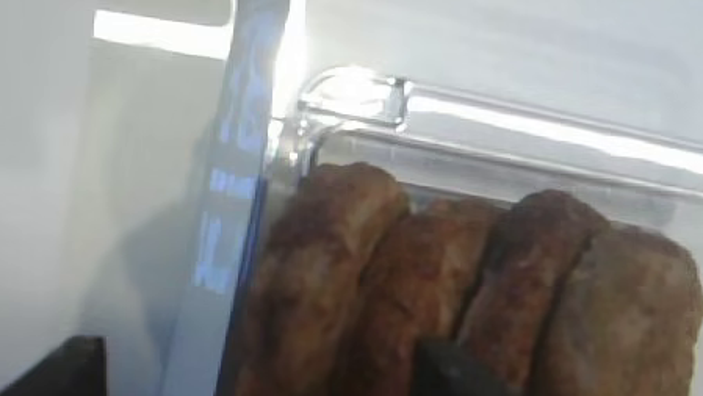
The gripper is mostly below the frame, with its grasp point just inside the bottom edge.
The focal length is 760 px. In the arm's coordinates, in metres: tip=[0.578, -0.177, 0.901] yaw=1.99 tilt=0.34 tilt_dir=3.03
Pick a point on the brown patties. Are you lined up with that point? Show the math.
Brown patties: pixel (385, 357)
Going straight down, the gripper lands at: (261, 394)
Offset right in the image ≈ 0.024 m
Offset up in the image ≈ 0.003 m
Image right, in the arm's axes = (cos(yaw), sin(yaw)) = (cos(1.99), sin(1.99)) = (-0.407, 0.913)
Image up, in the arm's axes = (-sin(yaw), cos(yaw)) = (-0.913, -0.407)
Move = offset right * image right + offset up * image up = 0.024 * (-0.407, 0.913) + 0.003 * (-0.913, -0.407) = (-0.013, 0.021) m
New position = tip + move = (0.578, -0.177) + (-0.013, 0.021) = (0.565, -0.156) m
Distance to move = sqrt((-0.013)^2 + 0.021^2) = 0.025 m
Lined up (within 0.02 m)? 0.025 >= 0.02, so no
